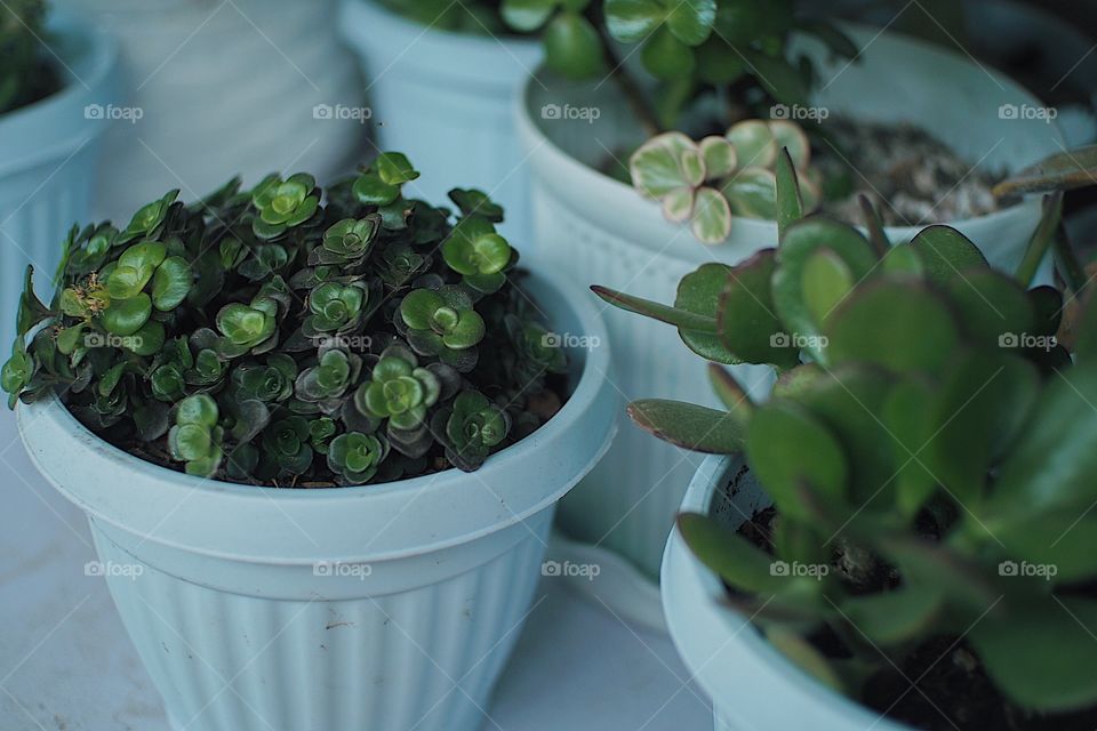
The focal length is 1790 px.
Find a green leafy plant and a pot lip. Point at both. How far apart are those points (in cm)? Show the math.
Green leafy plant: pixel (293, 331), depth ~ 46.1 cm
Pot lip: pixel (377, 497), depth ~ 42.6 cm
Gap in the image plane ~ 4.7 cm
Depth gap = 46.1 - 42.6 = 3.5 cm
Straight-line distance = sqrt(gap in the image plane**2 + depth gap**2) = sqrt(4.7**2 + 3.5**2) = 5.9 cm
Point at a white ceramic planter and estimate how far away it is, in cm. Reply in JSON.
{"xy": [663, 249], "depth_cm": 52.8}
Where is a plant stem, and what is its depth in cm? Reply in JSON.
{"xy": [629, 86], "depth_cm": 59.9}
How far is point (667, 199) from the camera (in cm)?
51.9
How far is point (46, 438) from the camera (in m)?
0.448
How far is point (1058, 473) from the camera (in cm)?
35.0
